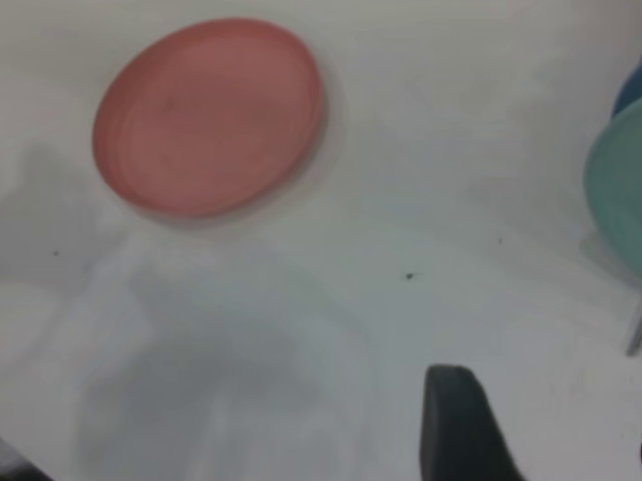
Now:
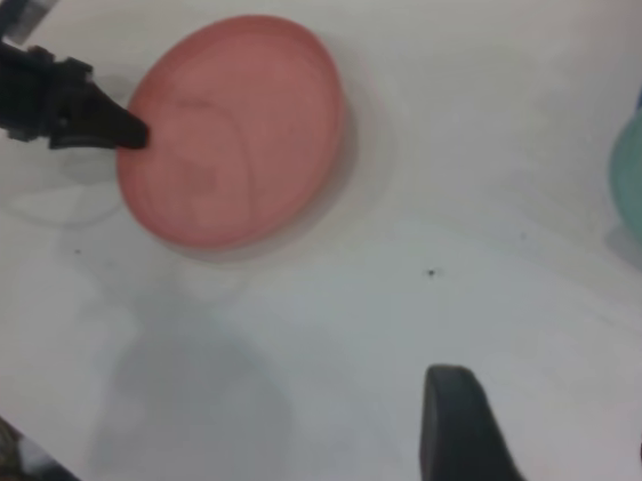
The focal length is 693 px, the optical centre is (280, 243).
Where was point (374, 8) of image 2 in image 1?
[356, 15]
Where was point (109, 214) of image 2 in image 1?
[89, 215]
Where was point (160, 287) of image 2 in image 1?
[140, 289]
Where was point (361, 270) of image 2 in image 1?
[341, 274]
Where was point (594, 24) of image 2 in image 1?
[572, 35]
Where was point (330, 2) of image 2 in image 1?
[314, 8]
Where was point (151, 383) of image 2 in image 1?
[129, 385]
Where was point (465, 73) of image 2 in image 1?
[446, 81]
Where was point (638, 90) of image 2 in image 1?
[614, 101]
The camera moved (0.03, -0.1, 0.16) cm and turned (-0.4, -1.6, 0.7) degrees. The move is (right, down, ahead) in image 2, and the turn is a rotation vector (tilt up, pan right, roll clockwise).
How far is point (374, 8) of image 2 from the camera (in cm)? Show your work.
In image 1: (356, 15)
Lens distortion: small
Without the rotation = (356, 15) rotated by (0.4, 1.6, -0.7) degrees = (373, 8)
Shift in x = 373 - 374 = -1 px, too small to triangulate
Depth by eye ≈ 61.8 cm
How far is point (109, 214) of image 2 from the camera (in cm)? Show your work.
In image 1: (89, 215)
Lens distortion: small
Without the rotation = (89, 215) rotated by (0.4, 1.6, -0.7) degrees = (109, 213)
Shift in y = 213 - 214 = -1 px, too small to triangulate
Depth by eye ≈ 60.1 cm
